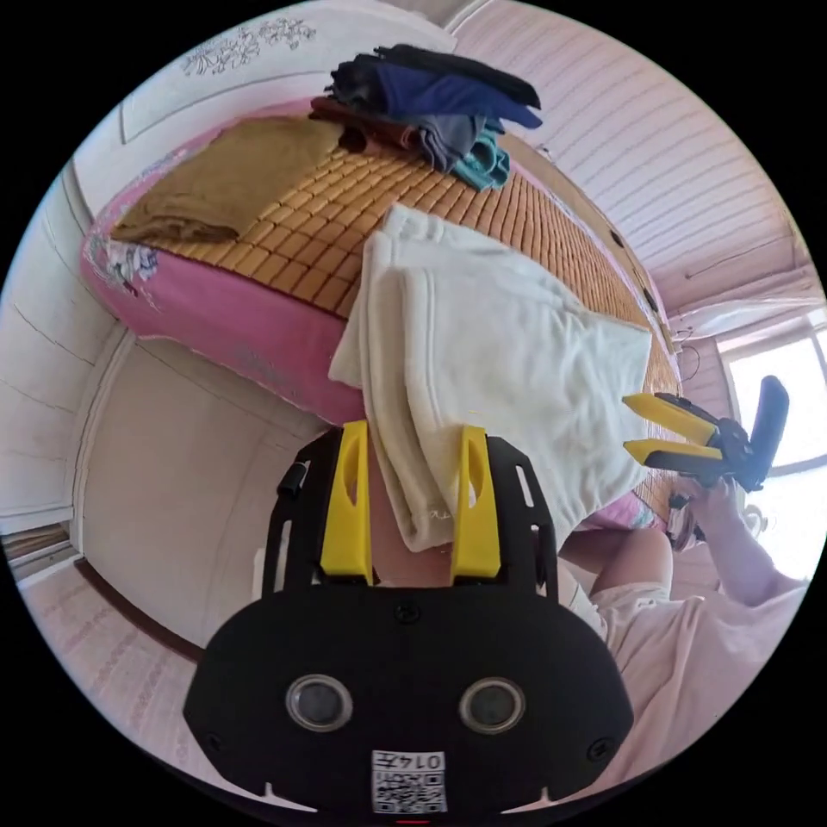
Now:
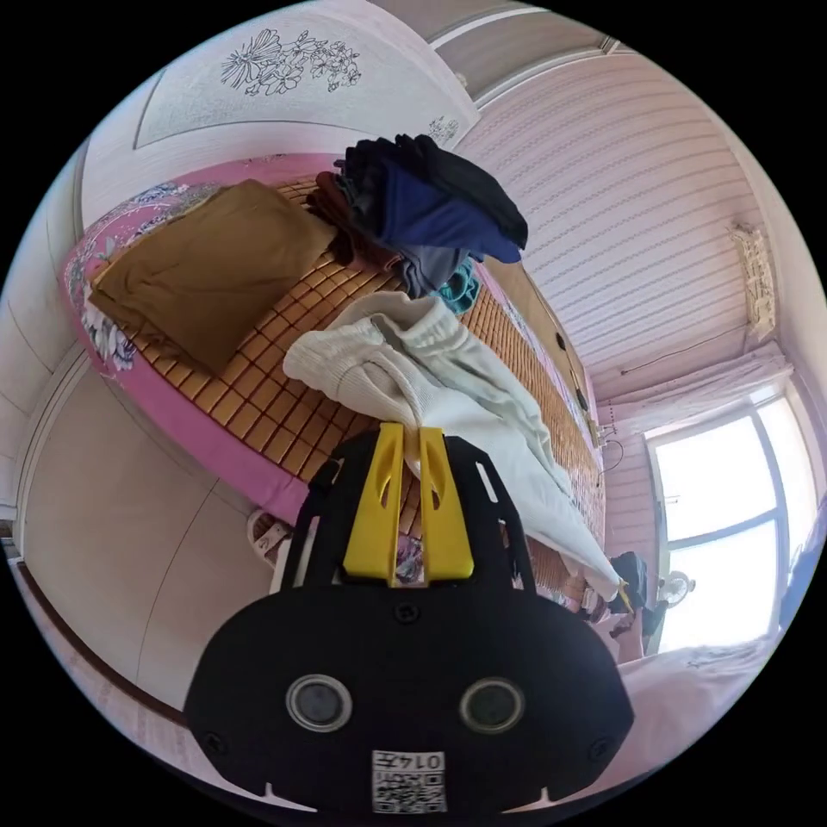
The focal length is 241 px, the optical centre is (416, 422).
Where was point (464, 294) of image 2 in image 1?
[496, 165]
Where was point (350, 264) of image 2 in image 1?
[365, 149]
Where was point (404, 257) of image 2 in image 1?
[418, 126]
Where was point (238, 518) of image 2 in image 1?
[300, 446]
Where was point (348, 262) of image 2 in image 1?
[363, 148]
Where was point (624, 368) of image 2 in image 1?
[687, 272]
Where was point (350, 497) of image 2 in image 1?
on the gripper
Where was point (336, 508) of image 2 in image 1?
on the gripper
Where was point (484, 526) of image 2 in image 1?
on the gripper
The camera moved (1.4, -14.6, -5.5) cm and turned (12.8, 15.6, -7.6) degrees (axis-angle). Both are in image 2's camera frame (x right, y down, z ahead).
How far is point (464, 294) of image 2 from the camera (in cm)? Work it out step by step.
Same point in image 1: (496, 165)
Lens distortion: too large to triangulate
Depth ≈ 57.2 cm
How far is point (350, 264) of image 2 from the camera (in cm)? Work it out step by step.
Same point in image 1: (365, 149)
Lens distortion: too large to triangulate
Depth ≈ 39.5 cm
